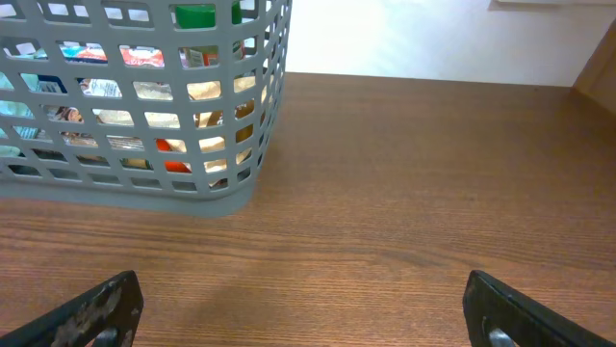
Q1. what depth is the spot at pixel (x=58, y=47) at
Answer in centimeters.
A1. Looks like 18.6 cm.

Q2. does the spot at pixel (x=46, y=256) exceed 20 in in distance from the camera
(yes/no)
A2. no

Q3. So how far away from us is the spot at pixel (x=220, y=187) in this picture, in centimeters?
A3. Approximately 27.9 cm.

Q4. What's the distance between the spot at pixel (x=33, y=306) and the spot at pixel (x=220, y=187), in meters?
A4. Looks like 0.164 m.

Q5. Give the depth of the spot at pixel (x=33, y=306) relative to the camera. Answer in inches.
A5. Looks like 9.3 in.

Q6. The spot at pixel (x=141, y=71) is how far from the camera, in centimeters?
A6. The camera is 19.2 cm from the spot at pixel (x=141, y=71).

